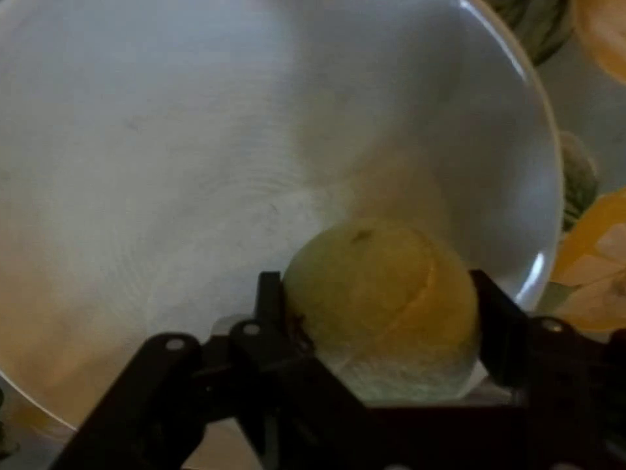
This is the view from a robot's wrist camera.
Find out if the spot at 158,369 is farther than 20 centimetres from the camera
no
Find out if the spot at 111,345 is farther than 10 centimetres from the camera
yes
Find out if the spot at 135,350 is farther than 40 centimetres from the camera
no
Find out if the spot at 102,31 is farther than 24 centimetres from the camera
no
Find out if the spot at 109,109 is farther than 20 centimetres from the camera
no
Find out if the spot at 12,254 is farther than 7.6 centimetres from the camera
yes
